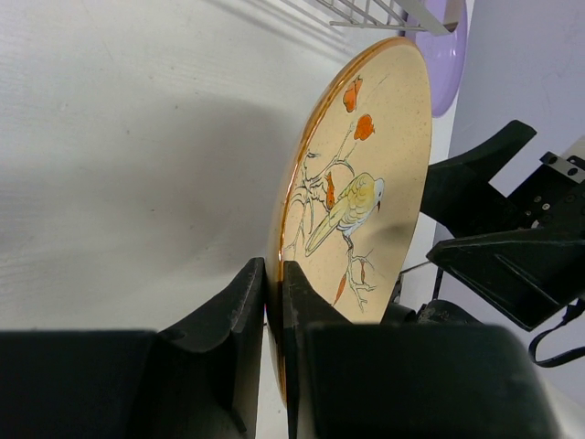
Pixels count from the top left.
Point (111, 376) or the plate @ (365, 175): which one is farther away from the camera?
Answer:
The plate @ (365, 175)
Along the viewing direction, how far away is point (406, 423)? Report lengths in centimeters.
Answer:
2.9 centimeters
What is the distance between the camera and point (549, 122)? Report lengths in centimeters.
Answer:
63.0 centimeters
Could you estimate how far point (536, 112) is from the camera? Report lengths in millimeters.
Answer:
642 millimeters
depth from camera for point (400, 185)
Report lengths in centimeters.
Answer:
24.7 centimeters
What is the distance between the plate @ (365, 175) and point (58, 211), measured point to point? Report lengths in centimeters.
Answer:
17.8 centimeters
